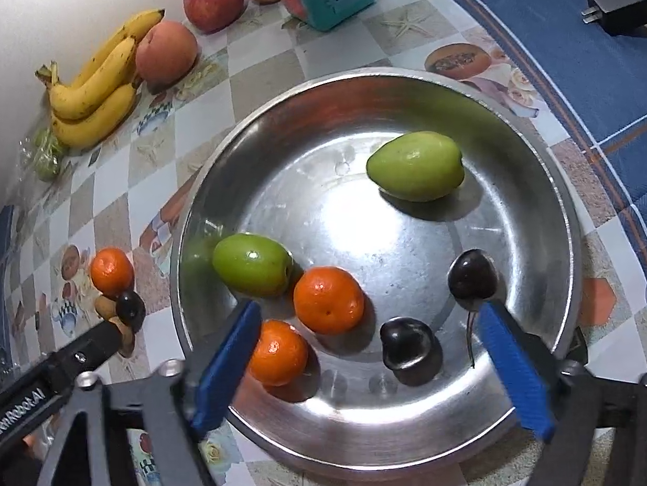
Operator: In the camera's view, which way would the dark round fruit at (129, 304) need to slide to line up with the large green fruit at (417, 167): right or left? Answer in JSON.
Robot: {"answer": "right"}
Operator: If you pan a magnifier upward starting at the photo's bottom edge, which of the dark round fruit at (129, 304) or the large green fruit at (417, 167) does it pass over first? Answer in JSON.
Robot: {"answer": "the dark round fruit"}
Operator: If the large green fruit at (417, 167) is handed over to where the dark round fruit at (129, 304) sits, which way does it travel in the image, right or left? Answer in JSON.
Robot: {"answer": "left"}
